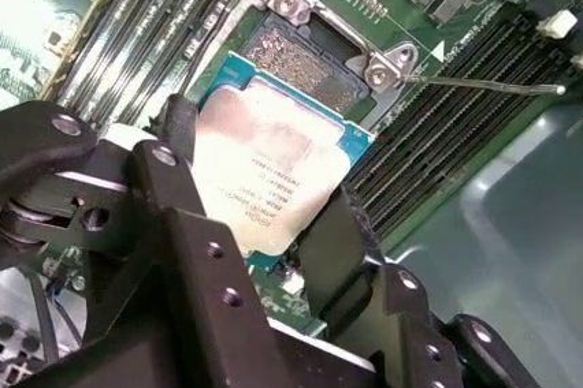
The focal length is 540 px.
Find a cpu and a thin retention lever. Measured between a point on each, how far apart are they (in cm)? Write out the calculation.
Cpu: at (279, 178), depth ≈ 15.0 cm
Thin retention lever: at (493, 85), depth ≈ 21.5 cm
Difference across the image ≈ 10.2 cm
Depth difference = 21.5 − 15.0 = 6.5 cm
Total distance = √(difference across the image² + depth difference²) = √(10.2² + 6.5²) = 12.1 cm
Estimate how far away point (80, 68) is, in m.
0.219
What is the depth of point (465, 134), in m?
0.229
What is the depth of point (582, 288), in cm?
17.1
